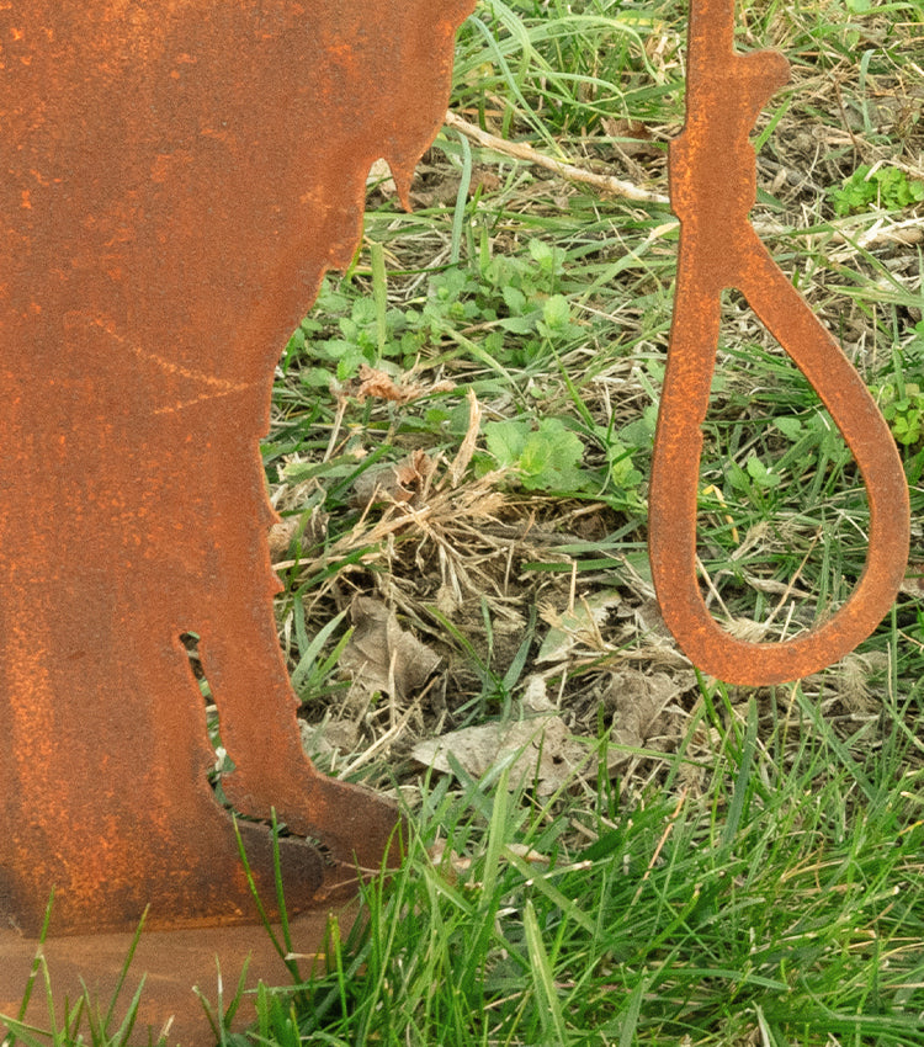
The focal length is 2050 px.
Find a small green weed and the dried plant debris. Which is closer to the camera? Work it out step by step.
Small green weed: at (539, 453), depth ≈ 88.9 cm
Dried plant debris: at (516, 751), depth ≈ 79.7 cm
Compare the depths: 79.7 < 88.9
Closer: dried plant debris
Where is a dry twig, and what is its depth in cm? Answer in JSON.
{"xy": [555, 164], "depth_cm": 105.6}
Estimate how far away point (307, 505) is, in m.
0.89
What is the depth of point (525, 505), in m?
0.92
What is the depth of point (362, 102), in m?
0.66
